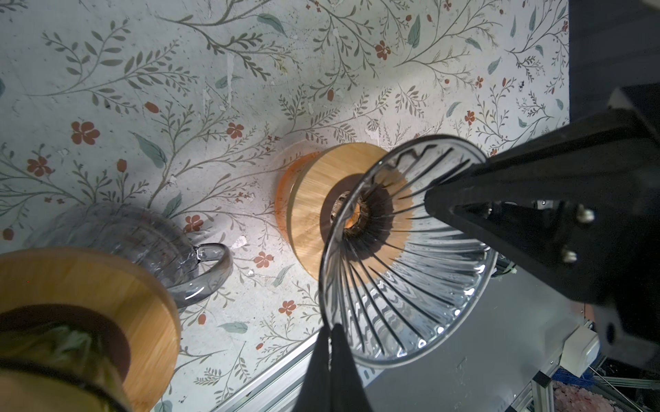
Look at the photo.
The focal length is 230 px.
Operator: Estimate the camera's range to point [106, 310]. Give it in m. Round it.
Robot: around 0.11 m
Operator: Between point [410, 146] and point [466, 370], which is further from where the shot was taken?
Robot: point [466, 370]
Operator: Depth estimate for point [367, 135], please. Give it in m. Round it.
Robot: around 0.27 m
Operator: Compute the depth of point [375, 244] in camera coordinates. Give it in m. Round it.
Robot: around 0.17 m
Operator: What's the depth to point [344, 123], in m? Round it.
Robot: around 0.25 m
Operator: Compute the depth of point [580, 242] in camera coordinates. Give it in m. Round it.
Robot: around 0.09 m
Operator: Say how far point [375, 244] is from point [580, 242]. Give it in m. Round it.
Robot: around 0.10 m
Operator: What is the distance between point [344, 123] and point [106, 310], measured point to point, in m? Round it.
Robot: around 0.23 m
